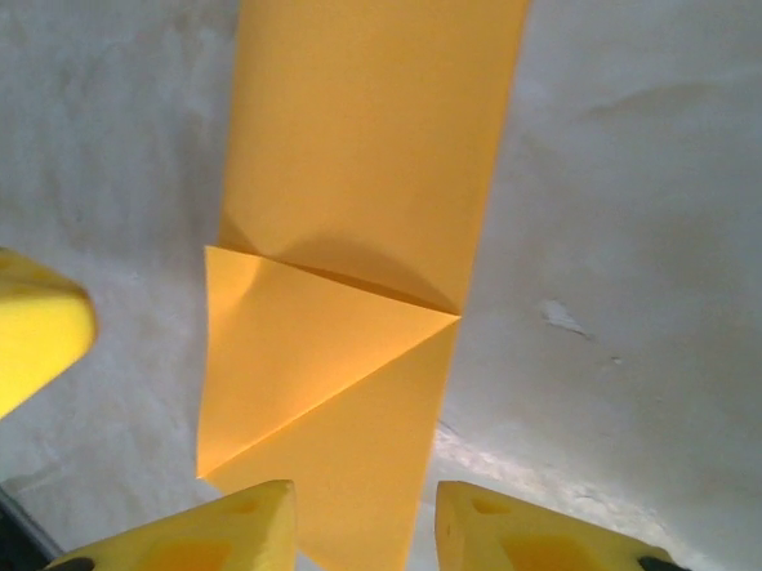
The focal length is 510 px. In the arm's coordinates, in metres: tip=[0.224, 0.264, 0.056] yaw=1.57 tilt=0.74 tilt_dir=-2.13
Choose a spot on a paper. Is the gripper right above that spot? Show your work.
Paper: at (368, 103)
Spot straight below the gripper: (479, 438)
Error right in the picture ≈ -0.034 m
Error up in the picture ≈ 0.090 m
Picture right, in the arm's axes = (cos(yaw), sin(yaw)) = (cos(1.57), sin(1.57)) = (0.001, 1.000)
Picture up, in the arm's axes = (-sin(yaw), cos(yaw)) = (-1.000, 0.001)
Move = error right × picture right + error up × picture up = -0.034 × (0.001, 1.000) + 0.090 × (-1.000, 0.001) = (-0.090, -0.034) m
New position = tip + move = (0.224, 0.264) + (-0.090, -0.034) = (0.134, 0.230) m
Distance to move = √((-0.090)² + (-0.034)²) = 0.096 m
Lined up (within 0.02 m)? 0.096 ≥ 0.02, so no
